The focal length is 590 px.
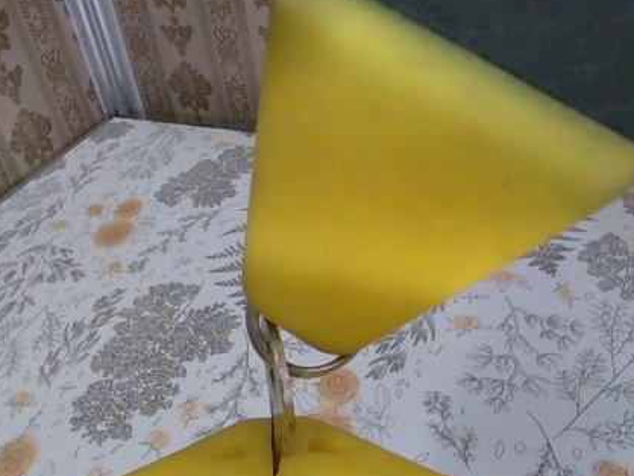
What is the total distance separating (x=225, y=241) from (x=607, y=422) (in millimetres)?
326

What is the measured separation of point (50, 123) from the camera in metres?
0.73

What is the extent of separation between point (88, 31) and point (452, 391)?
2.091 ft

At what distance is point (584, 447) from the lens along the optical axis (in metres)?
0.35

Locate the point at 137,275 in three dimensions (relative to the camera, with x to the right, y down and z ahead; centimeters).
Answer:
(-15.9, 3.3, 51.1)

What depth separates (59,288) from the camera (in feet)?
1.66

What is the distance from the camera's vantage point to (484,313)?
1.445ft

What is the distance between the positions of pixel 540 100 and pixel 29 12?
0.76 metres

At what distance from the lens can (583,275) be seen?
18.15 inches

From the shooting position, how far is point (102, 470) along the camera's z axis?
14.25 inches

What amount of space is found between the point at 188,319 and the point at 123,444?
11.4 centimetres

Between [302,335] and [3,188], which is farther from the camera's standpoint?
[3,188]

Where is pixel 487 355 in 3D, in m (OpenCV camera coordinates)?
(0.114, 0.079, 0.410)

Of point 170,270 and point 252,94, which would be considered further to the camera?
point 252,94

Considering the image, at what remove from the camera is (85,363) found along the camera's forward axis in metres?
0.43

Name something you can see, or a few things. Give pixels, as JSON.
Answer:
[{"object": "round wire ring", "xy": [308, 370]}, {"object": "thin silver key", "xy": [273, 417]}]

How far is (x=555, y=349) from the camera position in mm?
409

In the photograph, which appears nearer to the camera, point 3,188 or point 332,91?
point 332,91
